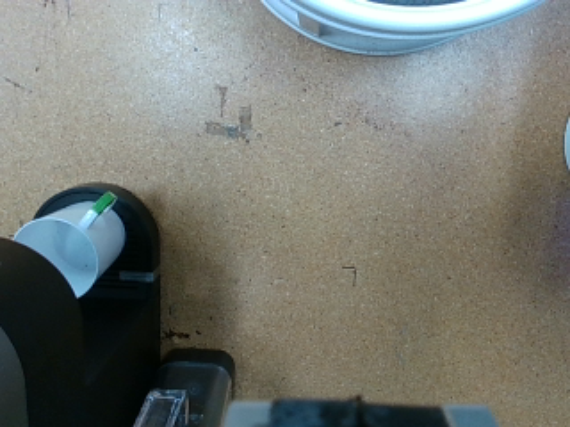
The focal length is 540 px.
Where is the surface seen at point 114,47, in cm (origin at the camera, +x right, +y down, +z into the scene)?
(-16.8, -15.5, 51.5)

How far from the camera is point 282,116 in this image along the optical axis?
52.6 centimetres

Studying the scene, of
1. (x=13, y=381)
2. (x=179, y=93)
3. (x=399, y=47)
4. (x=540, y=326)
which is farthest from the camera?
(x=540, y=326)

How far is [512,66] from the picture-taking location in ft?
1.677

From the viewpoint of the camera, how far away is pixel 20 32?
51.4 centimetres

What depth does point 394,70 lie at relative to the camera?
514 mm

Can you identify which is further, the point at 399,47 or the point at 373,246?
the point at 373,246

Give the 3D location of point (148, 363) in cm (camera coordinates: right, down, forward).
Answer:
(-14.2, 14.8, 53.4)

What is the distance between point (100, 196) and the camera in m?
0.514

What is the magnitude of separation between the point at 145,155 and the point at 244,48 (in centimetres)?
14.2

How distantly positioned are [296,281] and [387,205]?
12.2 cm

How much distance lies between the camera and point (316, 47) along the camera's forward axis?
511mm

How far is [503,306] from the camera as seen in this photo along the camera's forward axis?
564 millimetres

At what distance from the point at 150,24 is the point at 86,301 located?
0.271 metres

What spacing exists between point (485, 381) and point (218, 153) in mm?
369

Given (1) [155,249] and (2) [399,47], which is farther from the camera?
(1) [155,249]

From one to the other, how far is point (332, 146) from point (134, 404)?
300mm

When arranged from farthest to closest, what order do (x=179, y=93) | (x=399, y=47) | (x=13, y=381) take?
1. (x=179, y=93)
2. (x=399, y=47)
3. (x=13, y=381)

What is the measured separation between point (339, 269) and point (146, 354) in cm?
20.7

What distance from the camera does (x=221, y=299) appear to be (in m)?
0.570

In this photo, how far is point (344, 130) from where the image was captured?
1.731 ft

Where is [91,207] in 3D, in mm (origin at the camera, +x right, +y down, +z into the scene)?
(-182, -5, 491)

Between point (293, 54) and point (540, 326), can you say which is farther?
point (540, 326)
